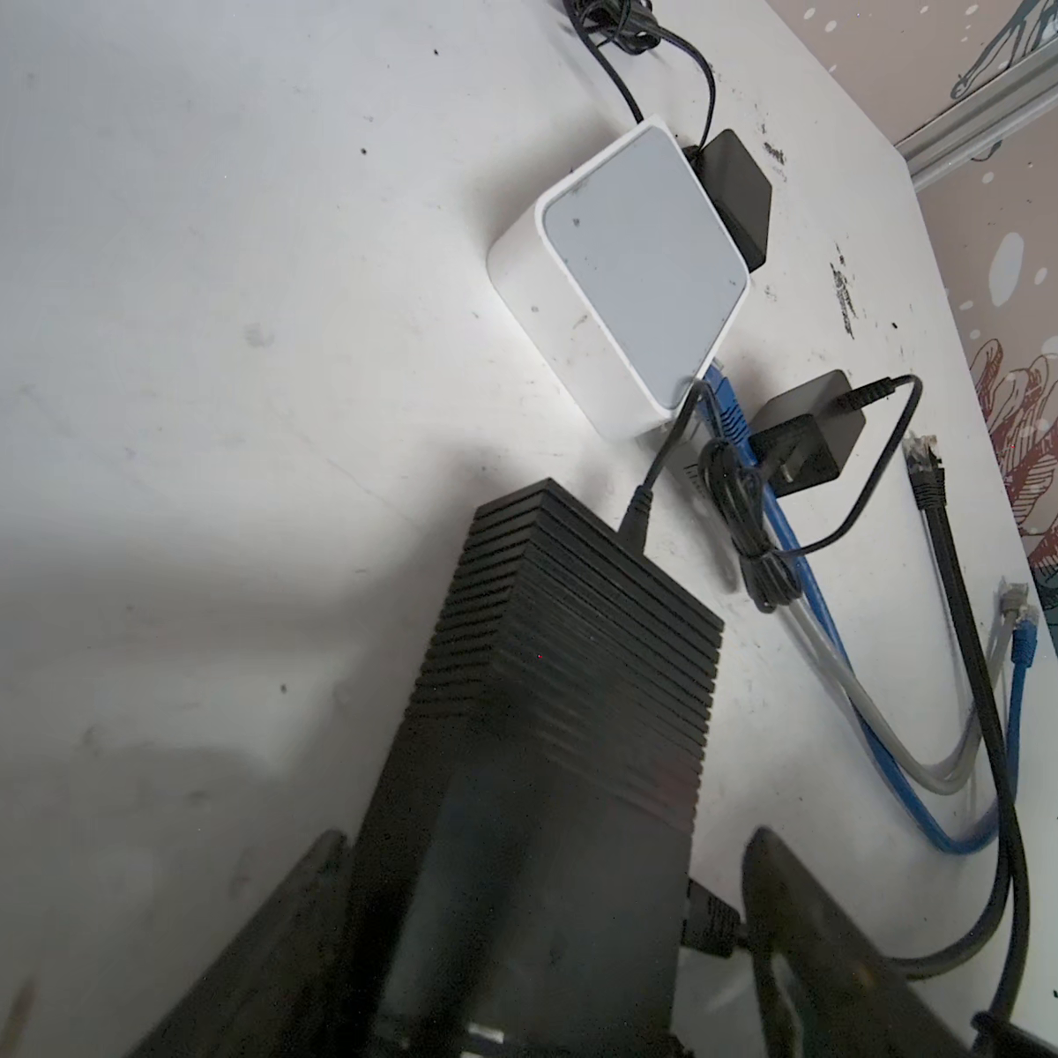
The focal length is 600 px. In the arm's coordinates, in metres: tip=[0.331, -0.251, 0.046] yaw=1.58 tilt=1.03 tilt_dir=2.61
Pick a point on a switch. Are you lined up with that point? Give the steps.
Switch: pixel (574, 642)
Going straight down, the gripper lands at: (509, 854)
Offset right in the image ≈ 0.014 m
Offset up in the image ≈ 0.035 m
Image right, in the arm's axes = (cos(yaw), sin(yaw)) = (cos(1.58), sin(1.58)) = (-0.009, 1.000)
Image up, in the arm's axes = (-sin(yaw), cos(yaw)) = (-1.000, -0.009)
Move = offset right · image right + offset up · image up = 0.014 · (-0.009, 1.000) + 0.035 · (-1.000, -0.009) = (-0.035, 0.014) m
Target = tip + move = (0.331, -0.251) + (-0.035, 0.014) = (0.296, -0.237) m
Distance to move = √((-0.035)² + 0.014²) = 0.038 m
Lined up (within 0.02 m)? 0.038 ≥ 0.02, so no
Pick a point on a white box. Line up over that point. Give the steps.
White box: pixel (618, 274)
Going straight down, the gripper lands at: (509, 854)
Offset right in the image ≈ 0.037 m
Offset up in the image ≈ 0.136 m
Image right, in the arm's axes = (cos(yaw), sin(yaw)) = (cos(1.58), sin(1.58)) = (-0.009, 1.000)
Image up, in the arm's axes = (-sin(yaw), cos(yaw)) = (-1.000, -0.009)
Move = offset right · image right + offset up · image up = 0.037 · (-0.009, 1.000) + 0.136 · (-1.000, -0.009) = (-0.136, 0.036) m
Target = tip + move = (0.331, -0.251) + (-0.136, 0.036) = (0.195, -0.215) m
Distance to move = √((-0.136)² + 0.036²) = 0.141 m
Lined up already (within 0.02 m)? 0.141 ≥ 0.02, so no
